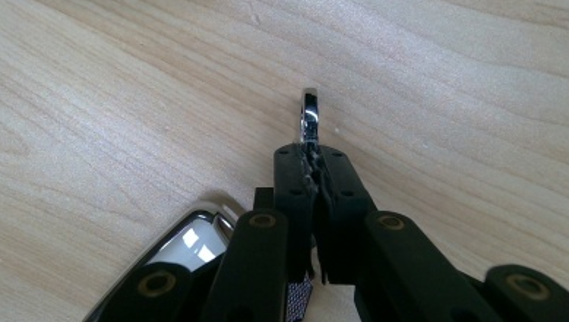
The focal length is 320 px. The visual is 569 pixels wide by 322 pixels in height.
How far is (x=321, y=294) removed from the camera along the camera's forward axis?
0.392ft

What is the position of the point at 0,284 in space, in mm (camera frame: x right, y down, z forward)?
(-104, 45, 115)

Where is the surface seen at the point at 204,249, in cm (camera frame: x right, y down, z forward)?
(-2.3, 2.5, 8.9)

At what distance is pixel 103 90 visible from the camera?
109 mm

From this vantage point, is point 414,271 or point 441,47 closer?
point 414,271

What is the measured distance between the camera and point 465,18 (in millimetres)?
110

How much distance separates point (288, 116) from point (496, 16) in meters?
0.080

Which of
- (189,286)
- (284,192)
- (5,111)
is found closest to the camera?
(189,286)

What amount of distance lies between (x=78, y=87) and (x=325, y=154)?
0.287ft

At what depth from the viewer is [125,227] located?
0.114 metres

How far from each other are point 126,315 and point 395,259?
1.90 inches

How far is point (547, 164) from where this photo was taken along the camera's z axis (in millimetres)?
117

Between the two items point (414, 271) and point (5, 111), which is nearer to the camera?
point (414, 271)

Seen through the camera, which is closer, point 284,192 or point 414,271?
point 414,271

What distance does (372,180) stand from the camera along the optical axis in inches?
4.54

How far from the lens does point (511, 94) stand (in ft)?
0.373

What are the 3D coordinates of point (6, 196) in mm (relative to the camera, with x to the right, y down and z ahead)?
(-99, 13, 111)

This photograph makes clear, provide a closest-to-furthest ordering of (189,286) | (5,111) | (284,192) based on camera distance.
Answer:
(189,286)
(284,192)
(5,111)

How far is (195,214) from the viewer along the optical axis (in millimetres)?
89

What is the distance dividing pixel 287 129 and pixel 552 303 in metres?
0.081

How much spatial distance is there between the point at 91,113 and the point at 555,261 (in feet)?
0.588

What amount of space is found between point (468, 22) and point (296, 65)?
62 millimetres

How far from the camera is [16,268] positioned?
0.114 m
